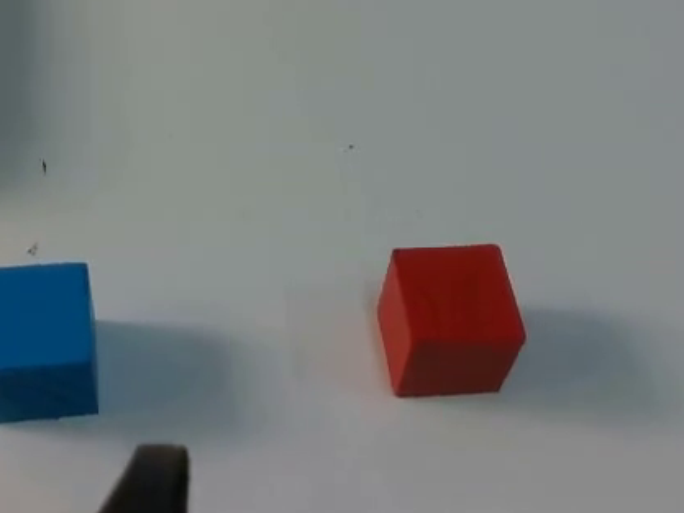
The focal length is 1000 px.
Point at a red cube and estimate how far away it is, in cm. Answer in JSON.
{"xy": [450, 318], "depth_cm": 42.5}
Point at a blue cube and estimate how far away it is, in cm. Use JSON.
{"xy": [35, 315], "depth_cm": 42.3}
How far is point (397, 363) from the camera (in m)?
0.449
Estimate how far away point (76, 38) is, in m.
0.598
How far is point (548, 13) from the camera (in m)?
0.620
